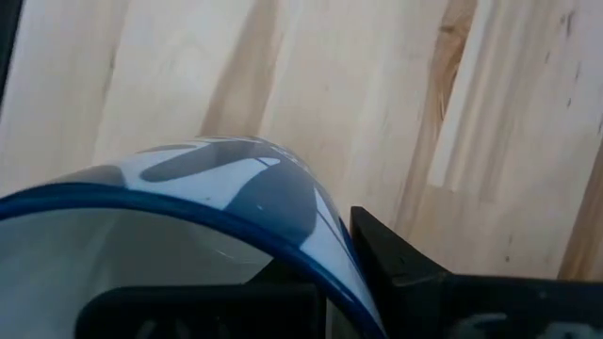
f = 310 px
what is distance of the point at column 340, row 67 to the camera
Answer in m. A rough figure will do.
Approx. 0.16 m.

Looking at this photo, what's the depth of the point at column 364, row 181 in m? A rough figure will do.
Approx. 0.16 m.

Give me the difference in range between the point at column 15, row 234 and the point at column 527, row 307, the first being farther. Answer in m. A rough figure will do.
Approx. 0.03 m.

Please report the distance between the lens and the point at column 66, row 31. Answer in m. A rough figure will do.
Approx. 0.16 m.

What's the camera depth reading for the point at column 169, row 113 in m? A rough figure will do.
Approx. 0.16 m.

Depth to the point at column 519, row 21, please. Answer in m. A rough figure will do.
Approx. 0.16 m.

